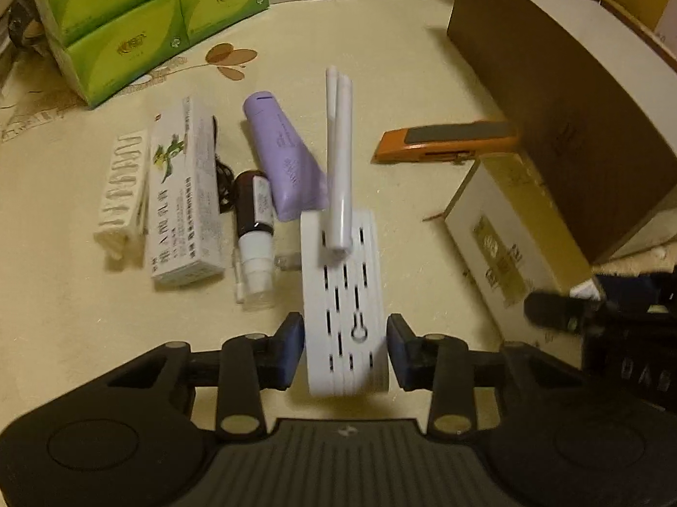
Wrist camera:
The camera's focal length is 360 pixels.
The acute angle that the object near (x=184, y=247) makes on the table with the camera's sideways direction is 77°.
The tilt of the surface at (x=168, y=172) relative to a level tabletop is 24°.
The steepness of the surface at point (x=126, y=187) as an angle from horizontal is 3°.
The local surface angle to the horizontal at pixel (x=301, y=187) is 20°.
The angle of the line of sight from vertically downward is 29°.
